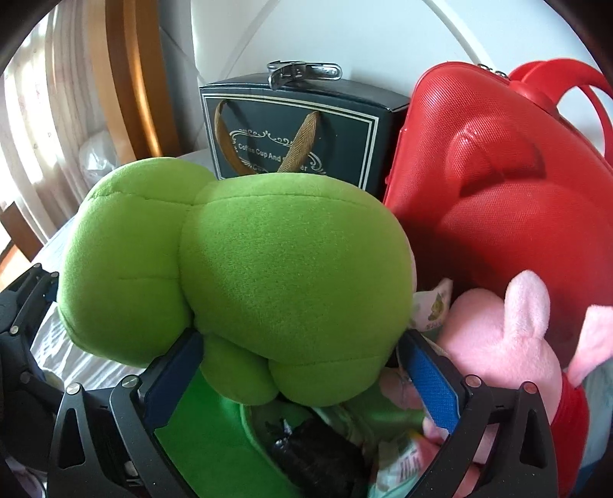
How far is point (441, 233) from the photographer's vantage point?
0.138 m

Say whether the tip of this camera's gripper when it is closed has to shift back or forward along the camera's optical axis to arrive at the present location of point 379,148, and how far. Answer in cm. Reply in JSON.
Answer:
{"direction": "forward", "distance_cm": 5.2}

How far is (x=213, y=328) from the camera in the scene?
92 millimetres

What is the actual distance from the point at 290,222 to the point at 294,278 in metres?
0.019

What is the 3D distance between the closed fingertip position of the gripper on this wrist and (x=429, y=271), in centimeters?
10.7

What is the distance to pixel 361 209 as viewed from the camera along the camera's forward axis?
0.086 m

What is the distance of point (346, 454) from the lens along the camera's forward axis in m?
0.104

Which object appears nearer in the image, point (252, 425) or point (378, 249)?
point (378, 249)

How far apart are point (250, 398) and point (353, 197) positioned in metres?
0.105

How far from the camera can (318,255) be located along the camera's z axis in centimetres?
7.9

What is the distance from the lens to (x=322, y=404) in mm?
98

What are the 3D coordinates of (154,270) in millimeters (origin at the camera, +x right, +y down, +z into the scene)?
(-61, 4, 84)

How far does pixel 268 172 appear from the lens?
292 mm

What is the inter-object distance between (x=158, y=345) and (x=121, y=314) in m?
0.022

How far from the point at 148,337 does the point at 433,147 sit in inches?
7.09

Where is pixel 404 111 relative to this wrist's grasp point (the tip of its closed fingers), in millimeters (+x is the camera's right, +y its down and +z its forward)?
(88, -168, 33)

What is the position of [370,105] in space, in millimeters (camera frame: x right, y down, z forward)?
(57, -130, 161)

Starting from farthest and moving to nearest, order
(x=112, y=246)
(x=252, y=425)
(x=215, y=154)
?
(x=215, y=154) > (x=252, y=425) > (x=112, y=246)

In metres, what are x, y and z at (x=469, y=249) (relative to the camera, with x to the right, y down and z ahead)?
(0.106, -0.008, 0.123)

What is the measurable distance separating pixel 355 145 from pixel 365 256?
0.154 metres

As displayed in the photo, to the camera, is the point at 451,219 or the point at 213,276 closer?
the point at 213,276

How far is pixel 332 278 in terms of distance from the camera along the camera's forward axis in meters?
0.080

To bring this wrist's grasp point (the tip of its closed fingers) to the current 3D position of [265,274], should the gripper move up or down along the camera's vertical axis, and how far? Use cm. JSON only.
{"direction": "up", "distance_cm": 3.2}

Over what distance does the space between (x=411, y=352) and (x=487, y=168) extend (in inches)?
4.23

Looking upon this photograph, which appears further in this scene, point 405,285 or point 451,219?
point 451,219

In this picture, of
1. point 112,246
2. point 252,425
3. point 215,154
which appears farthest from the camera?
point 215,154

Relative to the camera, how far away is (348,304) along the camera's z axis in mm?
81
